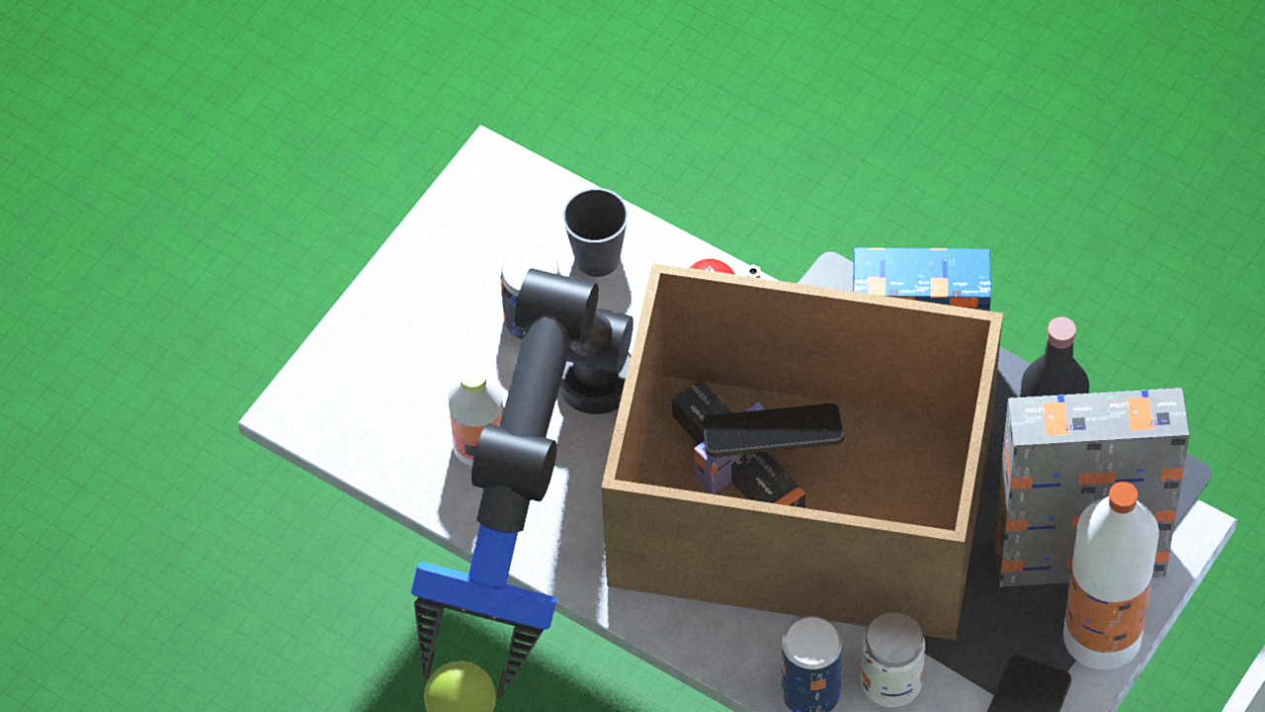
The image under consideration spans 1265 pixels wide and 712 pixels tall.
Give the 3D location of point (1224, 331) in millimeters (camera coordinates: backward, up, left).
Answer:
(-5733, 33, -816)

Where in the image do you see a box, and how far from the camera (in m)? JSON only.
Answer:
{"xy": [1082, 470], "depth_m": 4.517}

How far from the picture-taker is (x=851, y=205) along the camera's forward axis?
5.862m

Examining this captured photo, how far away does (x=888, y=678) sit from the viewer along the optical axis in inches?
180.58

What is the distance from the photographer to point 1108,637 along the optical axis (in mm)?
4601

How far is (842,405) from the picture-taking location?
15.933 ft

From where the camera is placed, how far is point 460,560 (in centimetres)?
556.6

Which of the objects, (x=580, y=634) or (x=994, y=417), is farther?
(x=580, y=634)

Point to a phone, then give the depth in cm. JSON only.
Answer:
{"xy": [772, 429], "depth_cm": 473.2}

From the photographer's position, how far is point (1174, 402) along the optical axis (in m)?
4.490

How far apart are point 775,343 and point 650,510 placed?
312 millimetres

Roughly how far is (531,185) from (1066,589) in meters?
0.839

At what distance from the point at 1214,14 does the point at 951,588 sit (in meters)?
1.691

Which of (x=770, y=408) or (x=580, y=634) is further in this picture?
(x=580, y=634)

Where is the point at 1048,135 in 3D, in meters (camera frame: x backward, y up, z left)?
(-5.919, 0.312, -0.590)

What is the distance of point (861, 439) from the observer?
483.1 centimetres

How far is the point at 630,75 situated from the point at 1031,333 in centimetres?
71.3

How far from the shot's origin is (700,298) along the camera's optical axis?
473.0cm
